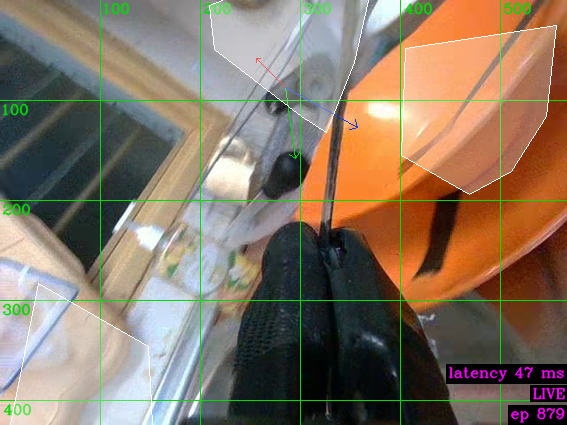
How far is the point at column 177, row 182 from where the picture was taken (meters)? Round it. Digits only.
0.64
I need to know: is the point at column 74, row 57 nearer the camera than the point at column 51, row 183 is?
no
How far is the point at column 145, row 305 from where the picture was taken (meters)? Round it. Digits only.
0.51
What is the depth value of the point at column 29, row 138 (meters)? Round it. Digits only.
0.60
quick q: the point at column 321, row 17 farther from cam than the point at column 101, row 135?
no
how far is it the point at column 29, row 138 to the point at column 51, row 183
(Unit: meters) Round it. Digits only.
0.09
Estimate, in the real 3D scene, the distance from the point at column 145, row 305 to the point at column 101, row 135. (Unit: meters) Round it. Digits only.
0.36
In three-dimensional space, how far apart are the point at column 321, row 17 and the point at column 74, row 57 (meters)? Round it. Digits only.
0.48
